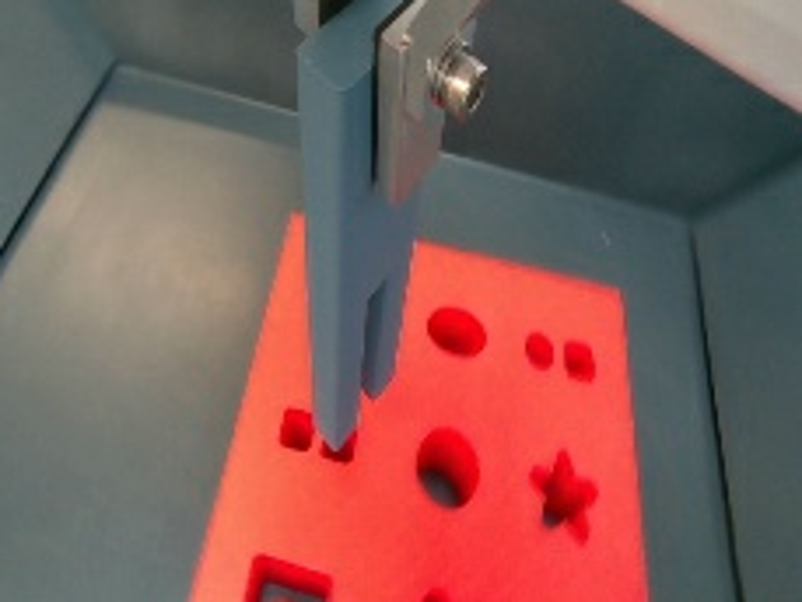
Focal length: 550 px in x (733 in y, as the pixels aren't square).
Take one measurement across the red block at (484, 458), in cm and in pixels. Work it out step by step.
Real span ≈ 22.9 cm
Edge pixels: (232, 458), (632, 458)
Span in pixels = 632 − 232 = 400 px
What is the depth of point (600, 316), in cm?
35.7
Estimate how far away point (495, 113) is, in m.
0.461
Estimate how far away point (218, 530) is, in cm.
28.9
